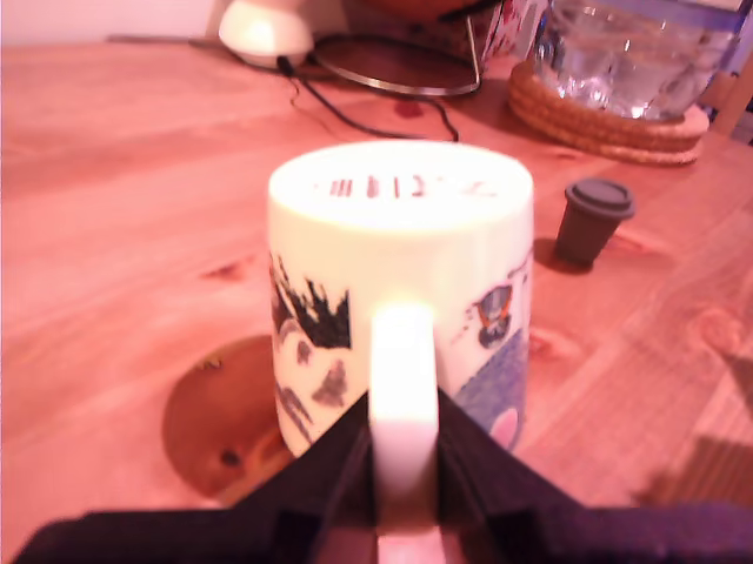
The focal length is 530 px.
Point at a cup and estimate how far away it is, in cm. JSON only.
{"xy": [388, 229], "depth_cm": 10.9}
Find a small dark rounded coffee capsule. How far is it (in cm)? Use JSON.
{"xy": [600, 205], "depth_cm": 27.0}
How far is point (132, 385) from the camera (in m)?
0.174
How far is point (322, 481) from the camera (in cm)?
8.8
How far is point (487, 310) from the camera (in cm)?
12.2
